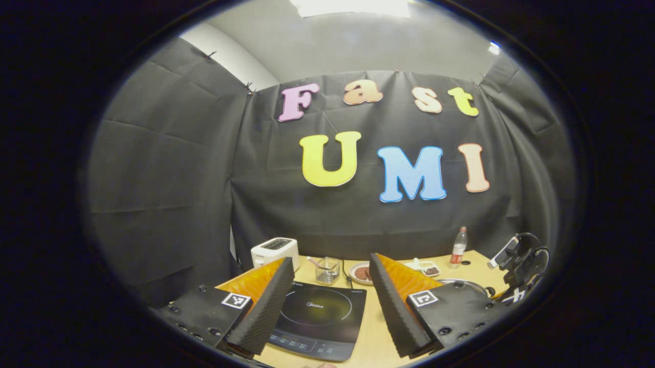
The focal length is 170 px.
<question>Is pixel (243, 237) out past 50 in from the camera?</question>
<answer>No.</answer>
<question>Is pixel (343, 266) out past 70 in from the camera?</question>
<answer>No.</answer>
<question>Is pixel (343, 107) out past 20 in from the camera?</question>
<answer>Yes.</answer>
